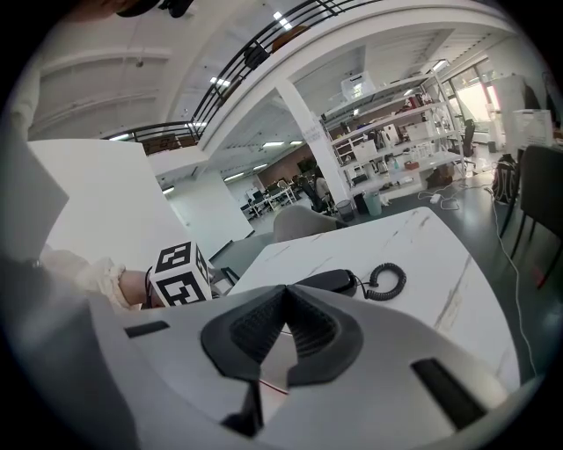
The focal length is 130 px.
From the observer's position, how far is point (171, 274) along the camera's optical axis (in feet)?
0.41

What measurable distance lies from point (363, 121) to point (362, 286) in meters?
6.75

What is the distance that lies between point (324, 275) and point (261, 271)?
0.31m

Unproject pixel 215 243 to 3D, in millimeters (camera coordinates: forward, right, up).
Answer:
(3898, -2222, -652)

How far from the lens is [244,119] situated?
2085 millimetres

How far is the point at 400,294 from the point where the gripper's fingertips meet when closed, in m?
0.24

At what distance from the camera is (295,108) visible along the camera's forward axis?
5.290ft

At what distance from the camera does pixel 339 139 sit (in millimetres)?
1638

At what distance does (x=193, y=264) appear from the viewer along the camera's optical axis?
140 mm

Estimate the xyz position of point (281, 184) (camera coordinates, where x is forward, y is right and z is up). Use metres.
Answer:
(5.539, -0.133, 1.647)

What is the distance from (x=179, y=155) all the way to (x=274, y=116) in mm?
2520

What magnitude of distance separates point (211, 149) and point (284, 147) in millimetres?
3370

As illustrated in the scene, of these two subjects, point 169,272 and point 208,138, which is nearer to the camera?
point 169,272

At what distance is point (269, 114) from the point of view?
2.75 m

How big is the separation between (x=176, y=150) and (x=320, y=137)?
9.941 feet

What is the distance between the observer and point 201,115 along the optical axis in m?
2.50

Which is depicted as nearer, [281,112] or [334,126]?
[281,112]

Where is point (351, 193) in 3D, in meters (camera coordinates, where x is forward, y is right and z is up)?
(1.960, 1.057, 0.459)

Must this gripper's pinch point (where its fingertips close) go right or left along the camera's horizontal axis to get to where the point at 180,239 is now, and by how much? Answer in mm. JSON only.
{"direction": "left", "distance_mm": 919}

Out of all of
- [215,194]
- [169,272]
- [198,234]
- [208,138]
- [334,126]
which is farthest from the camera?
[334,126]

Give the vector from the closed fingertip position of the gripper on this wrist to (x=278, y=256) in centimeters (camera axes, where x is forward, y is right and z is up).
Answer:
(43.2, -2.0, -8.7)

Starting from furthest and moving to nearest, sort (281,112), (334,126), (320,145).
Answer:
(334,126)
(281,112)
(320,145)

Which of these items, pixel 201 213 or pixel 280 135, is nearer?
pixel 201 213

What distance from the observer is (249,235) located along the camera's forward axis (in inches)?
192.08

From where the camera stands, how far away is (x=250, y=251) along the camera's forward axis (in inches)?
121.58

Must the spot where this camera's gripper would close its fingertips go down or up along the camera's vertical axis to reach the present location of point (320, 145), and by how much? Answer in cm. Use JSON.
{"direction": "up", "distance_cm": 118.9}

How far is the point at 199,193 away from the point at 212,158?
1.38 meters
